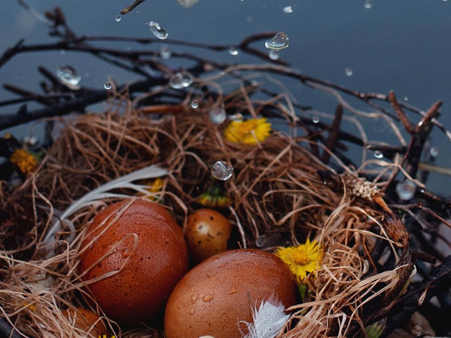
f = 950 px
Is the wet egg shell at pixel (133, 259)'s width bigger than 2 centimeters? Write 1 for yes and 0 for no.
1
Does a 4 centimeters opening suffice to grasp the yellow coltsfoot flower at pixel (301, 258) across its width? Write 1 for yes and 0 for no.
1
Please report the distance between the lens and the yellow coltsfoot flower at pixel (301, 258). [centimeters]
Approximately 41.3 centimeters.
